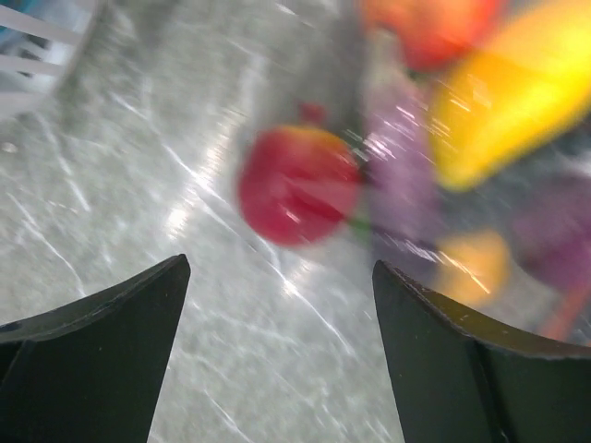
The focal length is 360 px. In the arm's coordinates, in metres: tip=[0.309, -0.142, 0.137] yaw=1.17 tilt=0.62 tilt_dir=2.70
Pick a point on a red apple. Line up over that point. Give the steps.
Red apple: at (298, 182)
Spot straight below the gripper: (281, 227)
Gap right in the image ≈ 0.010 m
Gap up in the image ≈ 0.026 m
Image right, in the arm's axes = (cos(yaw), sin(yaw)) = (cos(1.17), sin(1.17)) = (0.390, 0.921)
Image up, in the arm's axes = (-sin(yaw), cos(yaw)) = (-0.921, 0.390)
Move = gap right * image right + gap up * image up = 0.010 * (0.390, 0.921) + 0.026 * (-0.921, 0.390) = (-0.020, 0.019) m
New position = tip + move = (0.309, -0.142) + (-0.020, 0.019) = (0.289, -0.123) m
Distance to move = sqrt((-0.020)^2 + 0.019^2) = 0.028 m
Already lined up (within 0.02 m)? 0.028 >= 0.02, so no
